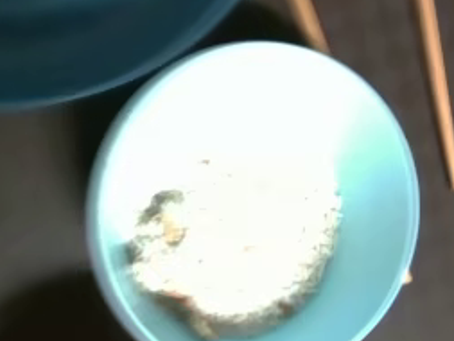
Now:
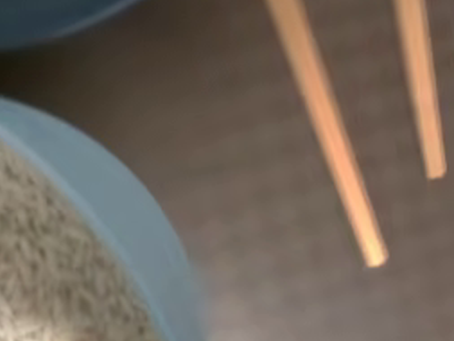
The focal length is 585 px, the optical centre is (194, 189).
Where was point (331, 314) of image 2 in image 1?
hidden
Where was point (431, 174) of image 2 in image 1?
[452, 188]
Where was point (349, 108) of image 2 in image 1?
hidden
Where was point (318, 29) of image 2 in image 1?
[340, 45]
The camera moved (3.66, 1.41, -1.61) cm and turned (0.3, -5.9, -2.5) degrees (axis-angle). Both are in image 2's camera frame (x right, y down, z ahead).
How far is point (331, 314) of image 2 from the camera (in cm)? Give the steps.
Match in image 1: hidden, so can't triangulate
Depth ~ 27.4 cm
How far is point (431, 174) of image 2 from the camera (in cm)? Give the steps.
Match in image 1: (452, 188)
Lens distortion: small
Corrected for the turn = (452, 188) rotated by (-0.3, 5.9, 2.5) degrees = (527, 204)
Shift in x = 527 - 431 = 96 px
Pixels from centre = 527 - 194 = 333 px
Depth = (focal length * move right - pixels from centre * move ahead) / shift = (585 * 3.66 - 333 * (-1.61)) / 96 = (2141.1 - (-536.13)) / 96 = 2677.23 / 96 = 27.9 cm
